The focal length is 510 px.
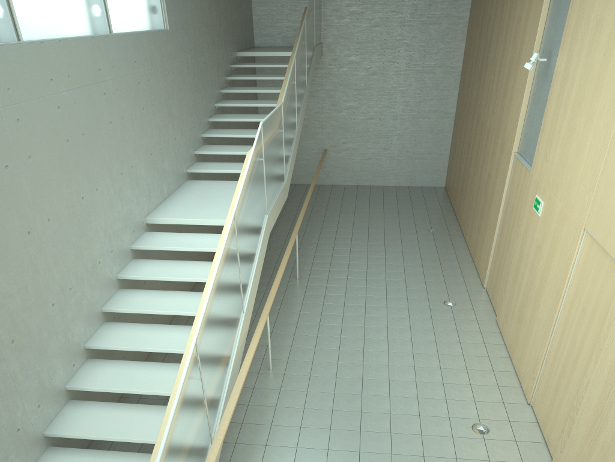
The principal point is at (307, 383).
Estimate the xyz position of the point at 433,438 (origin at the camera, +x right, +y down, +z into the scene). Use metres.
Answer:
(1.33, 0.58, 5.36)

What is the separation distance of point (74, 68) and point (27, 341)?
8.48ft

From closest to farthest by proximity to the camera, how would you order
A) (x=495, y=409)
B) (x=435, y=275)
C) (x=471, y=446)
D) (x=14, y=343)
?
(x=14, y=343) → (x=471, y=446) → (x=495, y=409) → (x=435, y=275)

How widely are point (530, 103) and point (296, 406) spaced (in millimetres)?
4963

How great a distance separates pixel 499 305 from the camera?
7.24 meters

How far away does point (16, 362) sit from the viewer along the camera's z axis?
13.5 feet

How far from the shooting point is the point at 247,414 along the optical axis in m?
5.72

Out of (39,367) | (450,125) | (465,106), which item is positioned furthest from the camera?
(450,125)

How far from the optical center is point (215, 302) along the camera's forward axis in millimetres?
4239

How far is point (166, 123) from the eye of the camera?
686cm

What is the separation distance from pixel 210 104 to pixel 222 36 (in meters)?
1.56

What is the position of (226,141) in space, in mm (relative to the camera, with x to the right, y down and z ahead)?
(-1560, -4638, 9782)

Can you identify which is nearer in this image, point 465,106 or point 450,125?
point 465,106

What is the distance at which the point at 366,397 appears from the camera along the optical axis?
594 cm

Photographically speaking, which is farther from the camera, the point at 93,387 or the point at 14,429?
the point at 93,387

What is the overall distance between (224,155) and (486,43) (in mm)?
5089

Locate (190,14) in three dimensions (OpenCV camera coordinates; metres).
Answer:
(-1.73, -5.44, 7.52)

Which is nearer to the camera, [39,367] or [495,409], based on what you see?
[39,367]

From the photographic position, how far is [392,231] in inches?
409

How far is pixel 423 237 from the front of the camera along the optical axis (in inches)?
398

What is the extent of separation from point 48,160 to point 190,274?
5.79 feet

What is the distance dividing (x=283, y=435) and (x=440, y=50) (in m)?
10.4

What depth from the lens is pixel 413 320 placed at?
24.3ft
